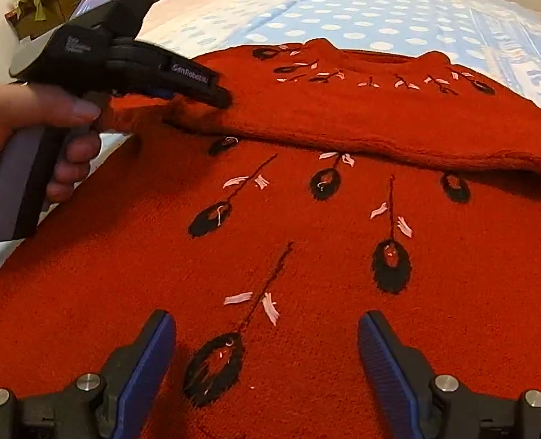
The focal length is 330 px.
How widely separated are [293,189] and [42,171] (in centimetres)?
15.5

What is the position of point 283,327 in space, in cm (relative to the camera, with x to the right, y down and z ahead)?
(0.5, 4.3, 12.7)

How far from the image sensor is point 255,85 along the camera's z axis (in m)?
0.297

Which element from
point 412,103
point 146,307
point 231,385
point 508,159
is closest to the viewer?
point 231,385

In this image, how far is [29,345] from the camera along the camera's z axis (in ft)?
0.404

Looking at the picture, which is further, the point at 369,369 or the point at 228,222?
the point at 228,222

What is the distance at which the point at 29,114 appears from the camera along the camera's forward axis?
135 mm

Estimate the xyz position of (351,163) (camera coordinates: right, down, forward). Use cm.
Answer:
(5.1, -3.6, 20.4)

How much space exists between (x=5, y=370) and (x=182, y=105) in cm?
22.7

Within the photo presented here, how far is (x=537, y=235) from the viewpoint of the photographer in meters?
0.143

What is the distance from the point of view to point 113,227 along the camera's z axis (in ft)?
0.595

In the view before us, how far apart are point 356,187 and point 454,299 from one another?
8.7cm

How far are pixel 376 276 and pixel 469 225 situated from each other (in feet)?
0.219

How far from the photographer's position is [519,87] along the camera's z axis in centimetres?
29.2

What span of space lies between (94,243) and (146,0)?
6.00 inches

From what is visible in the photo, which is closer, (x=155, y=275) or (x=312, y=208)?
(x=155, y=275)

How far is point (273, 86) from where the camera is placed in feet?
0.962

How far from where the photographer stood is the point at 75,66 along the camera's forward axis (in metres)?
0.136

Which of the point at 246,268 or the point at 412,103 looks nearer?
the point at 246,268

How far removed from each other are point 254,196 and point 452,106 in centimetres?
19.6

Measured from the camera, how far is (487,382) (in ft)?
0.313

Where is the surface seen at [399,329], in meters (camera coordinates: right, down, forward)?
(0.052, 0.044, 0.120)

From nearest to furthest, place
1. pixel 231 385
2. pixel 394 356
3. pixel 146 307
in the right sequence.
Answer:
pixel 394 356, pixel 231 385, pixel 146 307
